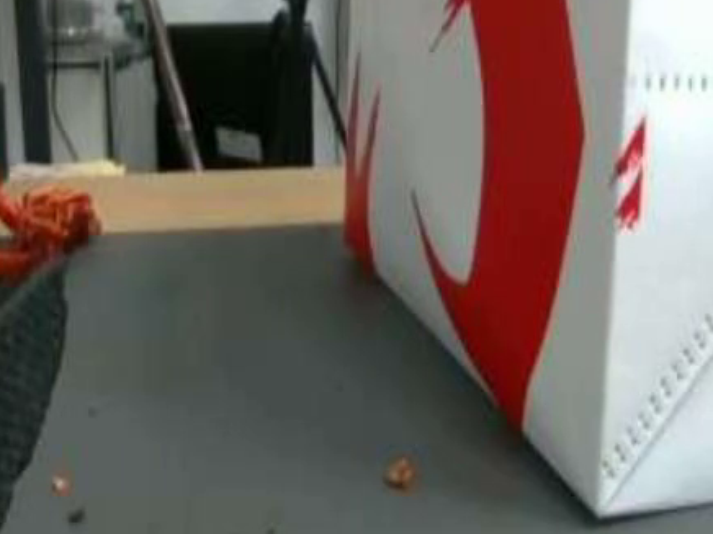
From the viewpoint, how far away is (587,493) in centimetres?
22.6

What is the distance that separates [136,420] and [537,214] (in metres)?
0.161

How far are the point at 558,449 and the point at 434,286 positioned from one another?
0.306ft

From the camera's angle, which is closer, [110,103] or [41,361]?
[41,361]

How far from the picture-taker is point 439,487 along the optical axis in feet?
0.808

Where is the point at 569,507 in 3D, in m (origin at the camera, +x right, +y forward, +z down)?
(0.061, 0.232, 0.052)

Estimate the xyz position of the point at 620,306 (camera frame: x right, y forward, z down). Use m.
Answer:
(0.070, 0.213, 0.008)

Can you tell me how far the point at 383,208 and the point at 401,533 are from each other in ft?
0.544

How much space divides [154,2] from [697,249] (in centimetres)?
239.0

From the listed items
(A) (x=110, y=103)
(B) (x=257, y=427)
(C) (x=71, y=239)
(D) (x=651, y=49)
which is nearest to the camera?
(D) (x=651, y=49)

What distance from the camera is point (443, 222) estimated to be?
0.988 ft

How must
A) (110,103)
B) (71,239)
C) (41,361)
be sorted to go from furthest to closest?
(110,103), (71,239), (41,361)

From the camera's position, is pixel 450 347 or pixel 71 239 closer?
pixel 450 347

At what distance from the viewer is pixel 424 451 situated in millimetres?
265

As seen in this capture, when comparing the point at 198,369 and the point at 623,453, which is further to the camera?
the point at 198,369

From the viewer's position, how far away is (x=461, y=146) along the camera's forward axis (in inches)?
11.18

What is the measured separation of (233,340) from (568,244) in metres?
0.188

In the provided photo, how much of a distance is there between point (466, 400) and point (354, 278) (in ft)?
0.513

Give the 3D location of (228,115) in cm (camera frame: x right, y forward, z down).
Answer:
(-41.9, 251.7, -36.6)

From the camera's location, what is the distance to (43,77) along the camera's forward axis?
1317 mm

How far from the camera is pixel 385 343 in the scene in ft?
1.170

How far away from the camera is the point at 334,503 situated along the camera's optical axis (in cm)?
24.0

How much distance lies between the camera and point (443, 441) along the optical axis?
0.271 metres
